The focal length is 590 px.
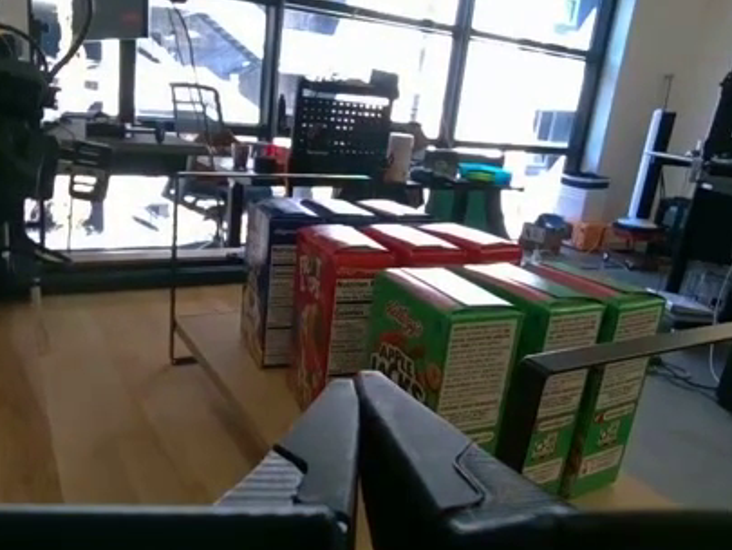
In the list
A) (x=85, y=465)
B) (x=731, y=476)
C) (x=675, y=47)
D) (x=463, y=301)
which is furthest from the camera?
(x=675, y=47)

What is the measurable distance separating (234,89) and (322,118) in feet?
5.337

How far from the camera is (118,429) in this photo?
1.384ft

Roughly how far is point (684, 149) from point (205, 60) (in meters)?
3.815

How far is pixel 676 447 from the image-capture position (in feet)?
7.421

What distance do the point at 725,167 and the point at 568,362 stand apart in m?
3.414

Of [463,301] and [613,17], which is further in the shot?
[613,17]

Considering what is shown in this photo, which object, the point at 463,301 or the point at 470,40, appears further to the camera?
the point at 470,40

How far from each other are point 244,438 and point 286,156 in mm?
2183

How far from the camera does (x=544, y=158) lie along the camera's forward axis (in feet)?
16.717

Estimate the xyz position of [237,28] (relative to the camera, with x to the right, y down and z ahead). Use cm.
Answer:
(-83.4, -158.7, 374.9)

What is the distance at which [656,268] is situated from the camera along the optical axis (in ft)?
15.803

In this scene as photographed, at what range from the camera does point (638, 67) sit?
4.911 metres

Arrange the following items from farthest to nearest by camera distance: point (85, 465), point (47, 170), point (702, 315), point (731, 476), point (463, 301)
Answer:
point (702, 315) → point (731, 476) → point (47, 170) → point (85, 465) → point (463, 301)

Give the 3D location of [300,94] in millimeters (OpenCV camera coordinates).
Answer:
(-271, -730, 2393)

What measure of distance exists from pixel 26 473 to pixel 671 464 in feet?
7.413

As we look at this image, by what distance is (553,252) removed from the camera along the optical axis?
197.01 inches

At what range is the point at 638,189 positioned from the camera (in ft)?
16.558

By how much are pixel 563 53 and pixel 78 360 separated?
5.053 meters

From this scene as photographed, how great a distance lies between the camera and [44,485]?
0.350 meters

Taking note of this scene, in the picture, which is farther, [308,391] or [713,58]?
[713,58]

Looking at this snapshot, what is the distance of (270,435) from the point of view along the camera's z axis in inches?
14.47

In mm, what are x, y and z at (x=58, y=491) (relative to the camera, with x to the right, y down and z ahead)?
(-195, 137, 348)
